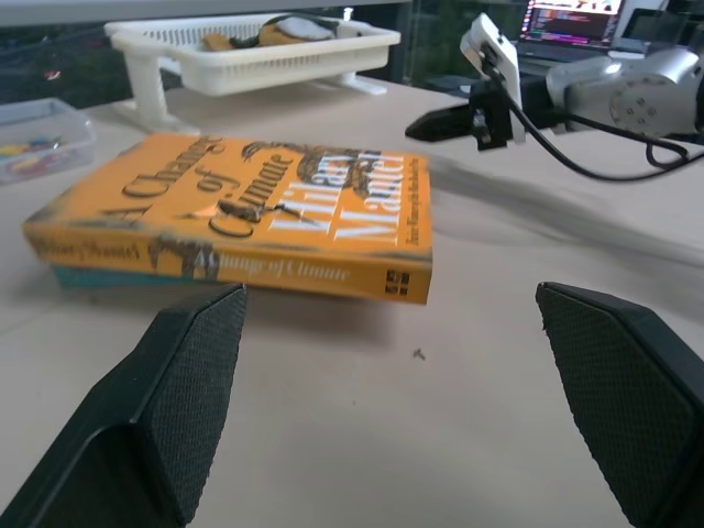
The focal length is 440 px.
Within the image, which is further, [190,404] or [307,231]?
[307,231]

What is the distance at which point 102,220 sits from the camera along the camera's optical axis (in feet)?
0.803

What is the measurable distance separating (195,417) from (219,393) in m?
0.012

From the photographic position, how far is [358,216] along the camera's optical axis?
26.4 cm

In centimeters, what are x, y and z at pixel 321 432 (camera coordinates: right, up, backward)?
(-1.5, -7.9, -20.6)

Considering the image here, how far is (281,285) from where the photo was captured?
23.9 centimetres

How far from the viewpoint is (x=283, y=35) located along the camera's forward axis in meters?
0.596

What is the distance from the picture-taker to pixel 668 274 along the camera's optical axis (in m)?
0.330

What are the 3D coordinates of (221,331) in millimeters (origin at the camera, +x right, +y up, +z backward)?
(-26, -13, -86)

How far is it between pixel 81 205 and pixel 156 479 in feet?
0.810

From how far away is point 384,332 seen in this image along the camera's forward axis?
26.6 centimetres

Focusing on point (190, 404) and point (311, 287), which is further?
point (311, 287)

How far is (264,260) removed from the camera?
23.2cm

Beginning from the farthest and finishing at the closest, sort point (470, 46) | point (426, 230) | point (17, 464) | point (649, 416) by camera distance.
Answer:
point (470, 46), point (426, 230), point (17, 464), point (649, 416)

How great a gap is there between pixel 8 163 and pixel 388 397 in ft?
1.374

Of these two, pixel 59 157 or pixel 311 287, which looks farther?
pixel 59 157

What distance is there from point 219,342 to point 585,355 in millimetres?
71

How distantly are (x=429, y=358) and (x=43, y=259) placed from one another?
0.230 m

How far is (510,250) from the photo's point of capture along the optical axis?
34.8 centimetres

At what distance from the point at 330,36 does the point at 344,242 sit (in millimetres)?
525

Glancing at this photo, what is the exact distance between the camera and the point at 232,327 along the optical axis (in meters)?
0.094

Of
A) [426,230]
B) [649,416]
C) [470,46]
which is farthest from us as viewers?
[470,46]

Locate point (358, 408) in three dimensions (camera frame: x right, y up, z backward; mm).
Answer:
(2, -72, -219)
